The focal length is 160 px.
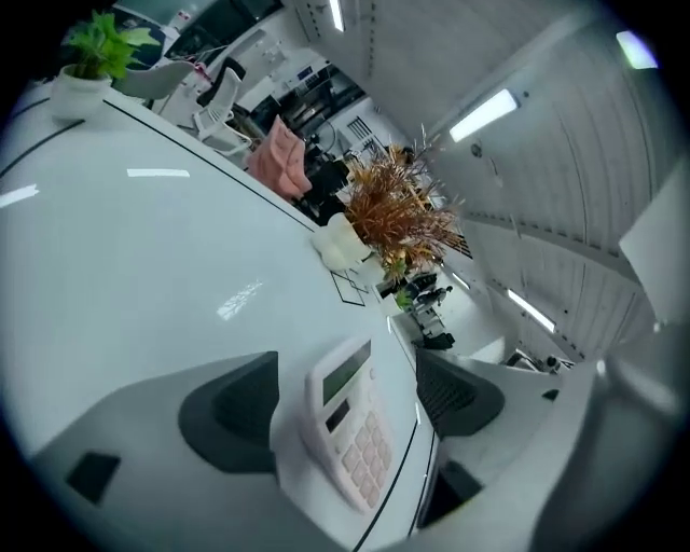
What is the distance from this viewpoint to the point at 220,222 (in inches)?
5.32

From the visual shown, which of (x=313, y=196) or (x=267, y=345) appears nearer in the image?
(x=267, y=345)

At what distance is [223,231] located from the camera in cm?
13.5

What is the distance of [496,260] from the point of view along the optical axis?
286.0cm

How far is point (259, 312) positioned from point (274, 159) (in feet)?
5.48

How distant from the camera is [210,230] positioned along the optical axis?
12.2cm

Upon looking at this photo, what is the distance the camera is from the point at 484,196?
2257mm

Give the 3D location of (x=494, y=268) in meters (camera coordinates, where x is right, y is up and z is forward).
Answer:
(3.438, 0.099, 3.101)

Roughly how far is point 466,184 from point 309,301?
146.82 inches

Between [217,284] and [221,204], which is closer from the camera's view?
[217,284]

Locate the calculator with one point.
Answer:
(350, 426)

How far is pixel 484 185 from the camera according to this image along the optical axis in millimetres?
2074

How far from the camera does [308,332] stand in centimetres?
15.9

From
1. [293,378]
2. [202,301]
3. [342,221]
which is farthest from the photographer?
[342,221]

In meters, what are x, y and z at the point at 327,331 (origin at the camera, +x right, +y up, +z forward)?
(-0.026, -0.069, 0.185)

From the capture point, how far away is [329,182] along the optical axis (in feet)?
8.07

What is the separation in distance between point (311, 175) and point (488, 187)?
2916mm

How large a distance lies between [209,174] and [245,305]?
0.18 meters
